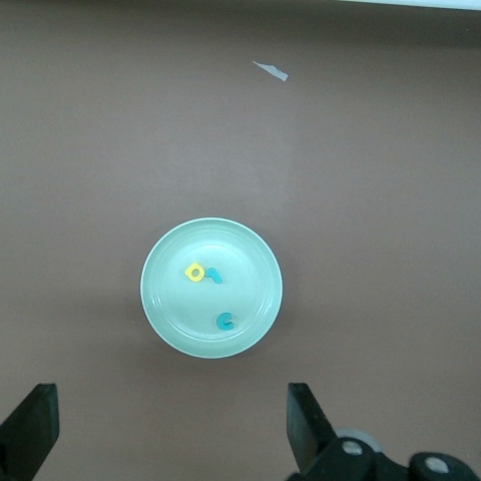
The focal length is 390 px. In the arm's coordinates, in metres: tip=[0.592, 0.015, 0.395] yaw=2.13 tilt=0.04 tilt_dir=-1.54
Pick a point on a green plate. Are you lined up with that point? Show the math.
Green plate: pixel (211, 316)
Where the gripper would land: (201, 269)
Offset right in the picture ≈ 0.014 m
Offset up in the picture ≈ -0.068 m
Picture right, in the arm's axes = (cos(yaw), sin(yaw)) = (cos(2.13), sin(2.13)) = (-0.531, 0.848)
Picture up, in the arm's axes = (-sin(yaw), cos(yaw)) = (-0.848, -0.531)
Move = offset right × picture right + offset up × picture up = 0.014 × (-0.531, 0.848) + (-0.068) × (-0.848, -0.531) = (0.050, 0.048) m
Target = tip + move = (0.592, 0.015) + (0.050, 0.048) = (0.642, 0.063) m
Distance to move = √(0.050² + 0.048²) = 0.069 m
Lined up (within 0.02 m)? 0.069 ≥ 0.02, so no
